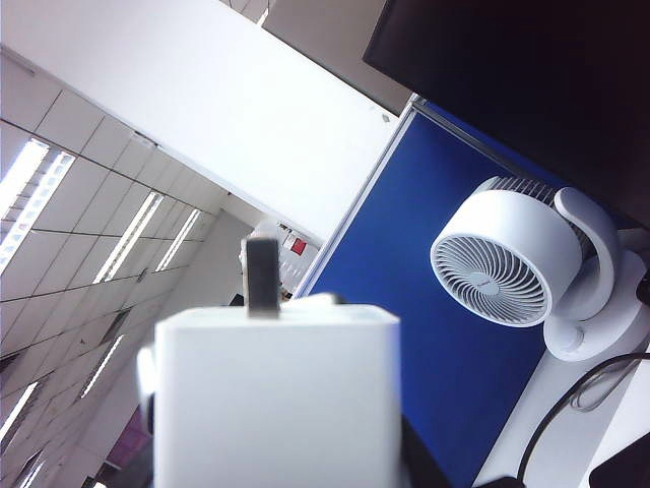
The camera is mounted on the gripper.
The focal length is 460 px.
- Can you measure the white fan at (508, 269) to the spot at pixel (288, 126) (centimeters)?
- About 118.1 centimetres
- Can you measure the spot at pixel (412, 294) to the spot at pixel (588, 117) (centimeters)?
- About 42.8 centimetres
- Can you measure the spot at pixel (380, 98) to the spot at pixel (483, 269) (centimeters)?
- About 122.3 centimetres
